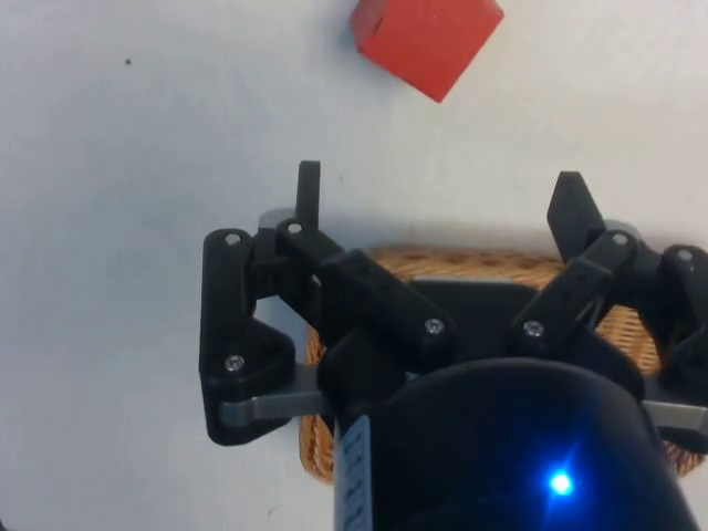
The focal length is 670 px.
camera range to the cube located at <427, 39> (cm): 29.9
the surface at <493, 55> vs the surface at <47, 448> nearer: surface at <493, 55>
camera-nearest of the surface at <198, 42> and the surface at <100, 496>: surface at <198, 42>
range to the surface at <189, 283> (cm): 43.7
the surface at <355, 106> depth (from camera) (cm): 36.9
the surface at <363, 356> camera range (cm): 13.7
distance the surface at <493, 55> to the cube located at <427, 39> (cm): 7.2
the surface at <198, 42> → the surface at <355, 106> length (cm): 8.7
